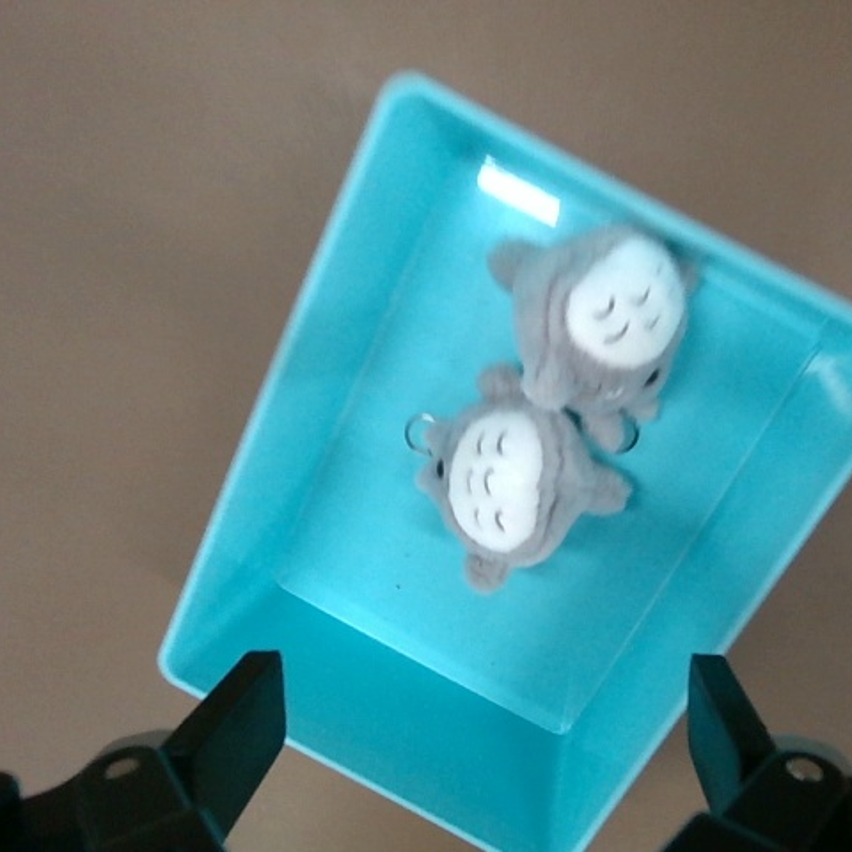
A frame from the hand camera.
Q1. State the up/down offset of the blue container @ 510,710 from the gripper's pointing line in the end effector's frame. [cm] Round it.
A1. down: 14

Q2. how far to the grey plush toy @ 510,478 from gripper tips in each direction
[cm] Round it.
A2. right: 0, then up: 3, then forward: 18

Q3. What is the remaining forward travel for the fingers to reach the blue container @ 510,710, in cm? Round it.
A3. 27

